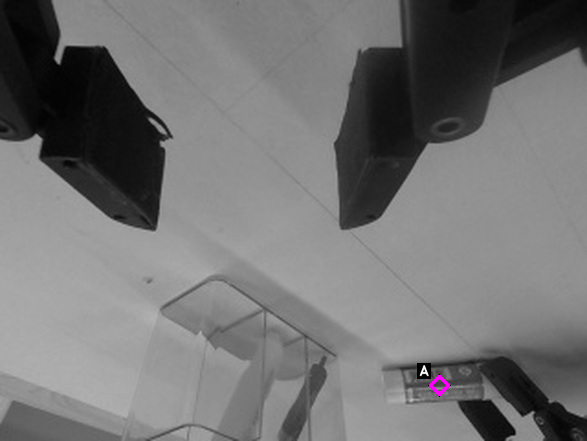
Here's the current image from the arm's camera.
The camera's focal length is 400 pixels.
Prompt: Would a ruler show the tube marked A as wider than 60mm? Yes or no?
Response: No

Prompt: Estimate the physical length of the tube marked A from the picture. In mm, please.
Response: 72

